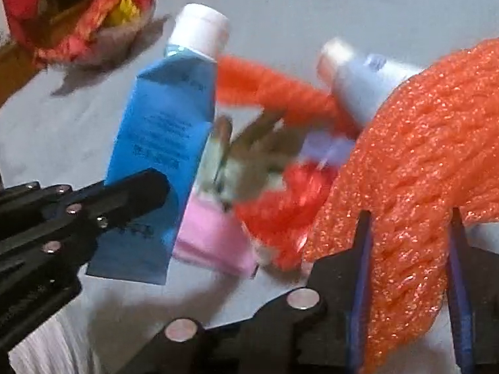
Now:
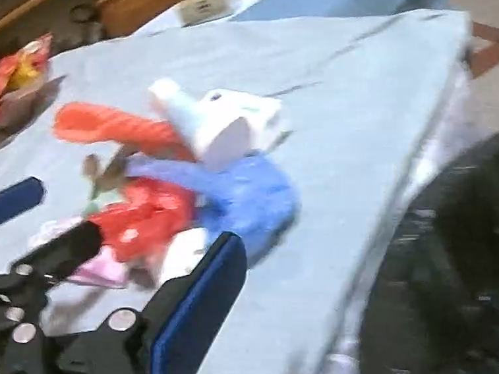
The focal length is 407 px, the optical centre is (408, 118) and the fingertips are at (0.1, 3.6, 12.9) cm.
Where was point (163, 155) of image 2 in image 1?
[317, 126]
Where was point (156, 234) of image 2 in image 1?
[312, 221]
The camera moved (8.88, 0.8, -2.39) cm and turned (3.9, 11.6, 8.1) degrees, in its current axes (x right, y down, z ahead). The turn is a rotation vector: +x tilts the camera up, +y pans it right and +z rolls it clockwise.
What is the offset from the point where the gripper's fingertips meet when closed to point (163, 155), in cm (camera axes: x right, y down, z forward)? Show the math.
Same point in image 1: (317, 126)
Lens distortion: too large to triangulate
Estimated depth ≈ 28.2 cm
Right of the camera ≈ -19.6 cm
Down from the camera ≈ 2.9 cm
Offset = (right, down, depth) - fingertips = (-19.6, 2.9, 28.2) - (0.1, 3.6, 12.9) = (-19.7, -0.7, 15.3) cm
Is that point where the fingertips would close? no
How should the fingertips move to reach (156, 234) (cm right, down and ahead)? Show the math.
Same point in image 1: (312, 221)
Lens distortion: too large to triangulate
Estimated depth ≈ 21.3 cm
Right of the camera ≈ -15.9 cm
Down from the camera ≈ 7.3 cm
Offset = (right, down, depth) - fingertips = (-15.9, 7.3, 21.3) - (0.1, 3.6, 12.9) = (-16.0, 3.7, 8.4) cm
Is that point where the fingertips would close? no
